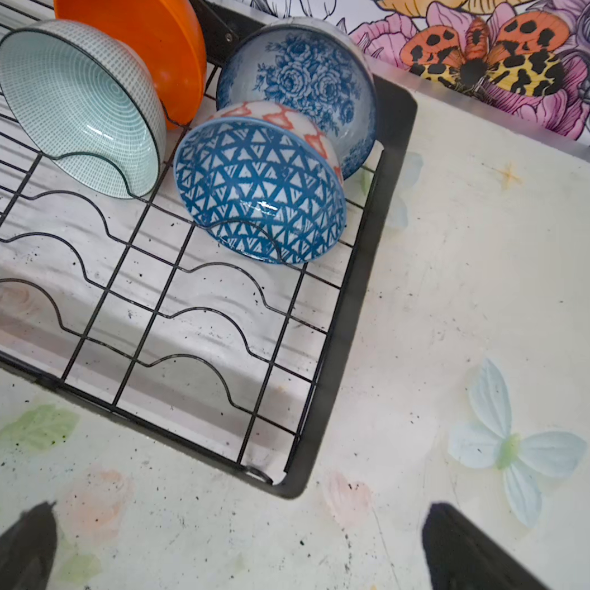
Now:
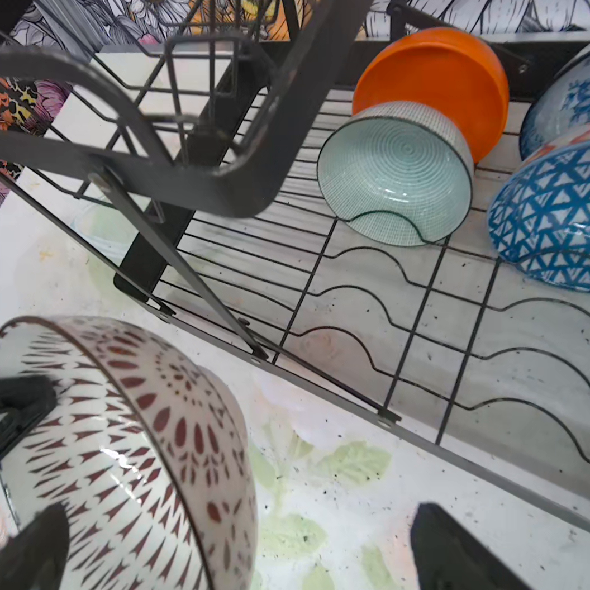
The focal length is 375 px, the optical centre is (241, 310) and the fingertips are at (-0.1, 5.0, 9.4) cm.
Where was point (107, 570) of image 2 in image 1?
out of view
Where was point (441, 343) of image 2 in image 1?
[133, 302]
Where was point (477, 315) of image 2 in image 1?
[169, 275]
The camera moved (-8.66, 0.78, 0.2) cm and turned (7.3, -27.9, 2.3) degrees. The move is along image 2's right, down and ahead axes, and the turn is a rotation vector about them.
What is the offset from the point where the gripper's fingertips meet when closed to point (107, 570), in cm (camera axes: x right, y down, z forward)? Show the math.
Match in image 1: out of view, so can't triangulate
Depth by eye ≈ 15.0 cm
Right of the camera ≈ -5.3 cm
Down from the camera ≈ 9.7 cm
Offset = (right, down, depth) - fingertips = (-5.3, 9.7, 15.0) - (-0.1, 5.0, 9.4) = (-5.2, 4.7, 5.6) cm
Between the fingers? no
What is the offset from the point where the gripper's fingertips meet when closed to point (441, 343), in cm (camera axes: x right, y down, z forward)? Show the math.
Match in image 1: (133, 302)
Lens distortion: small
Corrected for the turn = (133, 302) rotated by (-7.3, 27.9, -2.3) degrees = (320, 351)
Shift in x = 320 - 441 = -121 px
Pixels from centre = 320 - 241 = 79 px
Depth = (focal length · move right - pixels from centre · move ahead) / shift = (375 · (-8.66) - 79 · 0.2) / (-121) = (-3247.5 - 15.8) / (-121) = -3263.3 / (-121) = 27.0 cm
Right of the camera ≈ 14.5 cm
Down from the camera ≈ 2.2 cm
Offset = (right, down, depth) - fingertips = (14.5, 2.2, 27.0) - (-0.1, 5.0, 9.4) = (14.6, -2.8, 17.6) cm
Between the fingers? no
